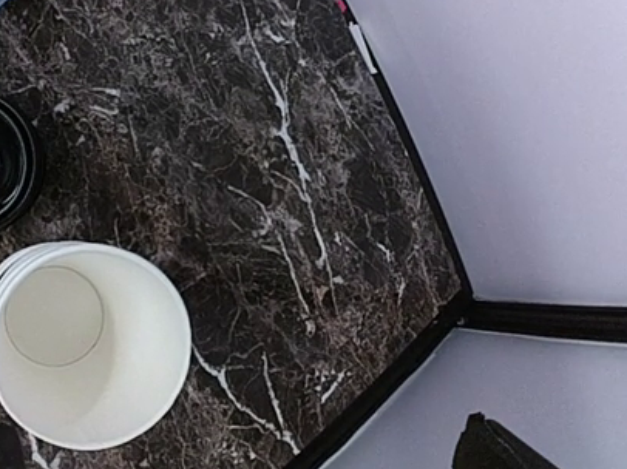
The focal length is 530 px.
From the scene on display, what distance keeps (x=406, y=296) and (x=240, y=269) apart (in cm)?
21.8

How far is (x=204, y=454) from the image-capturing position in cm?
43.9

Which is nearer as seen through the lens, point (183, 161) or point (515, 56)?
point (183, 161)

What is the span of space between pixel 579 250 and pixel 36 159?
536 mm

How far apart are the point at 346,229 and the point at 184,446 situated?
0.865ft

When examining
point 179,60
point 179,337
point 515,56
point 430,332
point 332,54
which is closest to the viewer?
point 179,337

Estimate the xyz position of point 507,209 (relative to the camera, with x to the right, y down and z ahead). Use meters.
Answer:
(0.225, -0.026, 0.587)

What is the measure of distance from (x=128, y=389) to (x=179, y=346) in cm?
3.0

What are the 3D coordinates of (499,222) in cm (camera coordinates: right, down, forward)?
(22.1, -1.1, 60.4)

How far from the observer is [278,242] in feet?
1.607

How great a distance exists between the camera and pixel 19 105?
0.349 meters

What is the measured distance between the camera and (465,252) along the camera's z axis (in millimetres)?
668

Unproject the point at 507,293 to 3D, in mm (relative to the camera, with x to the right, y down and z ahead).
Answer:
(252, 79, 655)

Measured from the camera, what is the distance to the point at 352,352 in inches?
21.35

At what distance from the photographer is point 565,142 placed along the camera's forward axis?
489mm

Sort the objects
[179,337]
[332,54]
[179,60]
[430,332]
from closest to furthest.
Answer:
[179,337]
[179,60]
[332,54]
[430,332]

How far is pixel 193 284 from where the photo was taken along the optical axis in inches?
17.22

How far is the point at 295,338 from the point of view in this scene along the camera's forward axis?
49.9 cm

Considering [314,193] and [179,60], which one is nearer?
[179,60]

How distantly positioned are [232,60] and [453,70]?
0.236 meters

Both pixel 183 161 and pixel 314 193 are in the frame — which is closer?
pixel 183 161

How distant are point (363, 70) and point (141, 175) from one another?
28.3 centimetres

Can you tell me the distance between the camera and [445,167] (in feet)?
2.024
